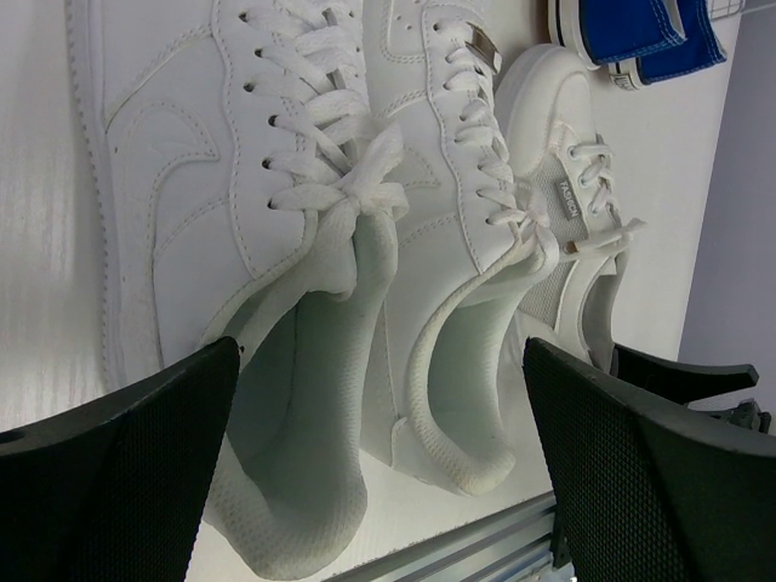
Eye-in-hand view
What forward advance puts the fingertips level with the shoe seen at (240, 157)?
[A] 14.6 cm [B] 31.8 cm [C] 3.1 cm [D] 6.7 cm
[C] 3.1 cm
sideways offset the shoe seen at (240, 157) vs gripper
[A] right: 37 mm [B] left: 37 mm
[B] left: 37 mm
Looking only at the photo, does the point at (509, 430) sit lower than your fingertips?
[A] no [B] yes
[B] yes
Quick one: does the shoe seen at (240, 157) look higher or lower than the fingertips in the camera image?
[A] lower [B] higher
[B] higher
